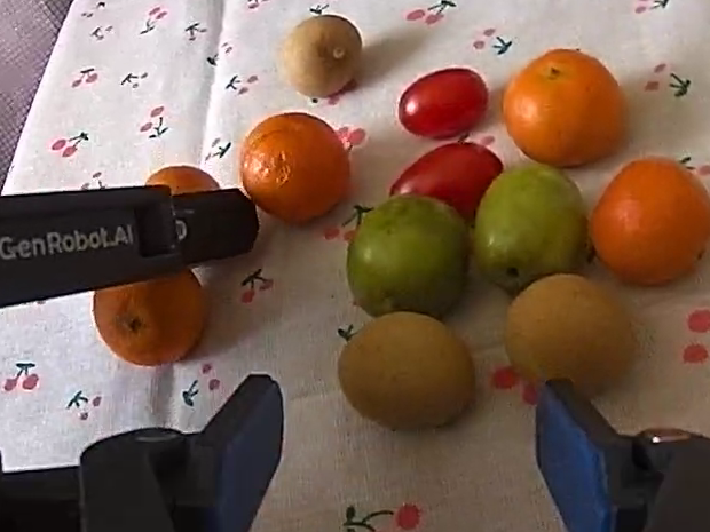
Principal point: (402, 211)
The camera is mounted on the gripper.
Q1. Estimate the offset from the camera to the kiwi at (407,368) in mm, expressed along x right, y down, z forward.
A1. 1, 37, 180

